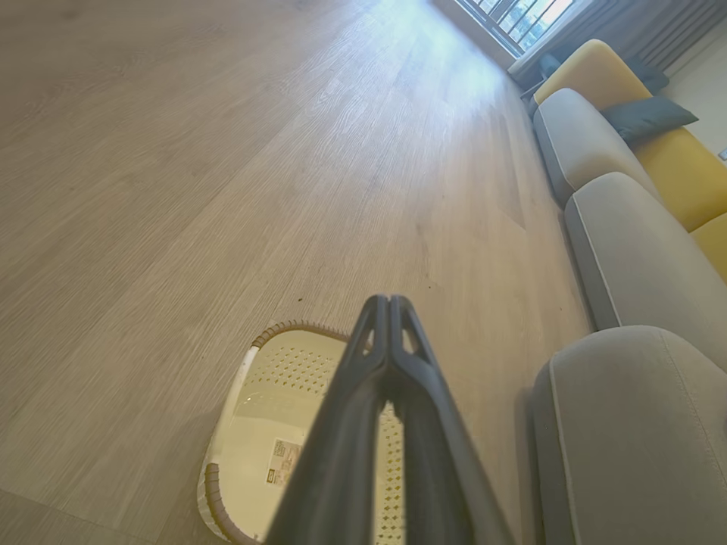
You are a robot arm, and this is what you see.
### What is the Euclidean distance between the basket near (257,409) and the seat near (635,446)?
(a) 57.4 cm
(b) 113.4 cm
a

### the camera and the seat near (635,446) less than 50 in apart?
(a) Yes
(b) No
a

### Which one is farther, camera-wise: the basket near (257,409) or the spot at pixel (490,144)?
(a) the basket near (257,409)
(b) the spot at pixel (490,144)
b

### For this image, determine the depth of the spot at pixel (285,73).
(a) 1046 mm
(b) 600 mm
a

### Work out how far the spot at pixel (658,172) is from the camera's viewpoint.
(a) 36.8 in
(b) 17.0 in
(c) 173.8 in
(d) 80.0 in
d

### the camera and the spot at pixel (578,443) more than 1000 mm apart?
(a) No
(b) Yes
a

